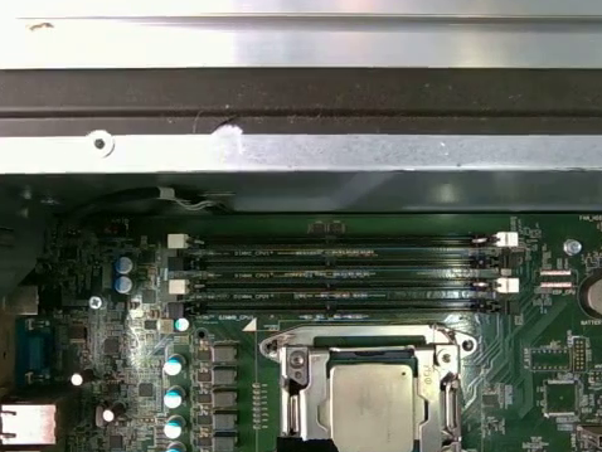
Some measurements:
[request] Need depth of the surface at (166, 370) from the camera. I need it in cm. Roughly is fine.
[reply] around 22 centimetres
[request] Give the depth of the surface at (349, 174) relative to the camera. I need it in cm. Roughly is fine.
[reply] around 9 centimetres
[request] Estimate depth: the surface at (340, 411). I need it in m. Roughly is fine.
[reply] around 0.22 metres
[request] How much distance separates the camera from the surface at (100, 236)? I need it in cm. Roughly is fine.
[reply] around 23 centimetres
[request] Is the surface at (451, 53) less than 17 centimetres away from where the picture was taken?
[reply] yes
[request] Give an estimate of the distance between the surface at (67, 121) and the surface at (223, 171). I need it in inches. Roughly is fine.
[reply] around 1 inch
